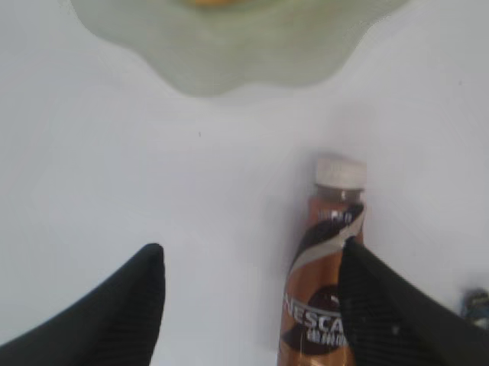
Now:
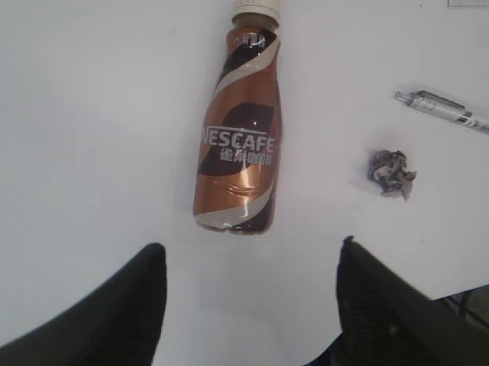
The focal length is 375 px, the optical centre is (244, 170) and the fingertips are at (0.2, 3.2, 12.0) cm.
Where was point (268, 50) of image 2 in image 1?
[353, 226]
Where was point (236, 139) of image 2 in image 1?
[323, 322]
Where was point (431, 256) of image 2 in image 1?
out of view
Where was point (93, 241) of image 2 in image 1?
out of view
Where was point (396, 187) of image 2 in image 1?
out of view
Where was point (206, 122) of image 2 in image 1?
[289, 290]
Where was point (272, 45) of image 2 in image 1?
[358, 219]
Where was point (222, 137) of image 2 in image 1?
[309, 317]
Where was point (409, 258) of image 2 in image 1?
out of view
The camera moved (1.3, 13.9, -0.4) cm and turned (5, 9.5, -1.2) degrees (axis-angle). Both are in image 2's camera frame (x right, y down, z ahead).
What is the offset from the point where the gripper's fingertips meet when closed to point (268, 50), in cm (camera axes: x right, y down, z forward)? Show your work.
In image 1: (353, 226)
Lens distortion: small
With the camera's turn undone = (353, 226) rotated by (-5, -9.5, 1.2) degrees = (288, 259)
Parallax in y = 259 - 50 = 209 px
Pixels from centre = 259 - 170 = 89 px
Depth = (focal length * move down - pixels from centre * move ahead) / parallax = (375 * 13.9 - 89 * (-0.4)) / 209 = (5212.5 - (-35.6)) / 209 = 5248.1 / 209 = 25.1 cm
Right of the camera = (x - centre x) * depth / focal length = (268 - 244) * 25.1 / 375 = 1.6 cm
Down from the camera = (y - centre y) * depth / focal length = (50 - 170) * 25.1 / 375 = -8.0 cm
Offset = (right, down, depth) - fingertips = (1.6, -8.0, 25.1) - (0.2, 3.2, 12.0) = (1.4, -11.2, 13.1) cm
Is that point where the fingertips would close? no
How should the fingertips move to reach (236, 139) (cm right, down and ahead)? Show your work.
In image 1: (323, 322)
Lens distortion: small
With the camera's turn undone = (323, 322) rotated by (-5, -9.5, 1.2) degrees = (258, 359)
Parallax in y = 359 - 139 = 220 px
Pixels from centre = 359 - 170 = 189 px
Depth = (focal length * move down - pixels from centre * move ahead) / parallax = (375 * 13.9 - 189 * (-0.4)) / 220 = (5212.5 - (-75.6)) / 220 = 5288.1 / 220 = 24.0 cm
Right of the camera = (x - centre x) * depth / focal length = (236 - 244) * 24.0 / 375 = -0.5 cm
Down from the camera = (y - centre y) * depth / focal length = (139 - 170) * 24.0 / 375 = -2.0 cm
Offset = (right, down, depth) - fingertips = (-0.5, -2.0, 24.0) - (0.2, 3.2, 12.0) = (-0.7, -5.2, 12.0) cm
Is that point where the fingertips would close? no
